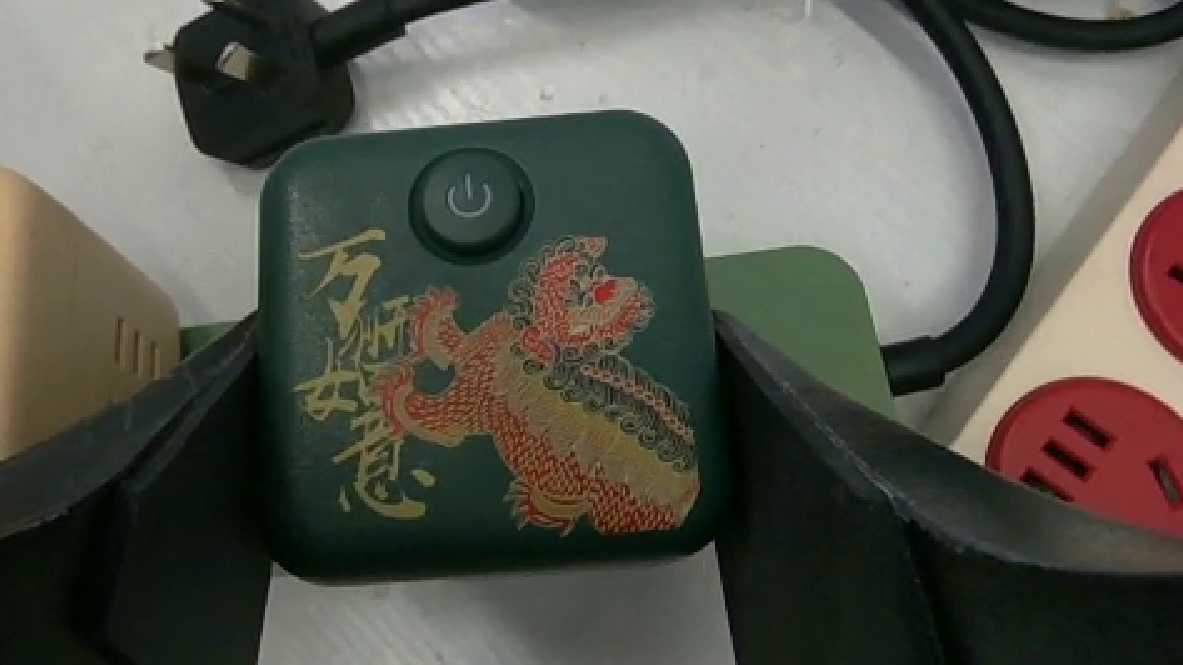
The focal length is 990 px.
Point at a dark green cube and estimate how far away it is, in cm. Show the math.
Location: (488, 321)
Endpoints: (262, 369), (707, 327)
Apparent span = √((707 - 262)² + (369 - 327)²) = 447 px
True span ≈ 5.4 cm
Distance = focal length × true span / apparent span = 990 × 5.4 / 447 = 12.0 cm
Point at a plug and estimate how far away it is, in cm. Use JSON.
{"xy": [261, 91], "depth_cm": 20.3}
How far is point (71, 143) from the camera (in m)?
0.237
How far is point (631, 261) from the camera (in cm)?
11.9
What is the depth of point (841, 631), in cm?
8.4
